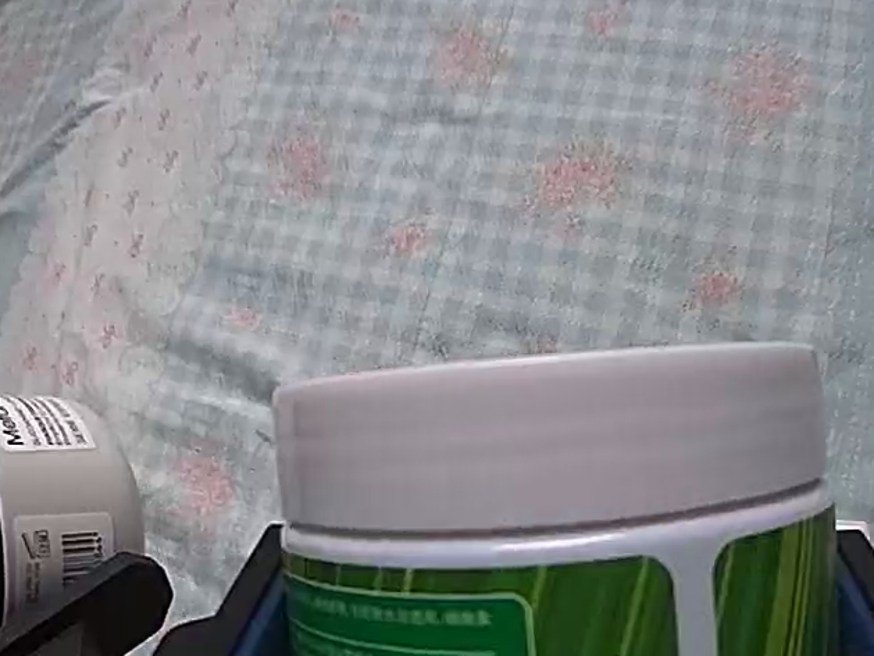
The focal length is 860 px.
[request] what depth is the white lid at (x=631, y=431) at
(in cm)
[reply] 7.3 cm
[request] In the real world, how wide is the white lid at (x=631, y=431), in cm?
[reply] 1.5 cm
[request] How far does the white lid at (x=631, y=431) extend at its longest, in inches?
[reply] 2.2 in
